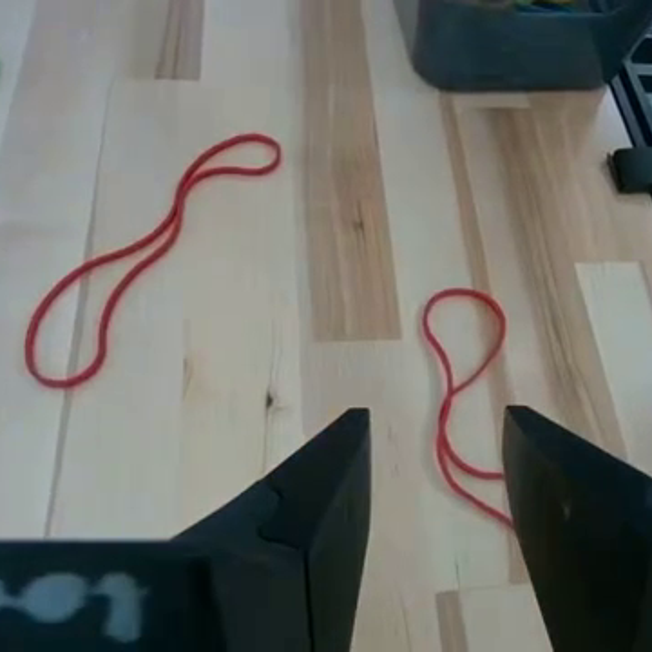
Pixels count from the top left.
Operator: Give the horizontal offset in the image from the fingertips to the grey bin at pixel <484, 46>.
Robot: Right: 0.038m
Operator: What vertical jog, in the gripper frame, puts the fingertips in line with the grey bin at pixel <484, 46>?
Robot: Up: 0.091m
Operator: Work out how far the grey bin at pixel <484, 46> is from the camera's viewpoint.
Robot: ~0.301m
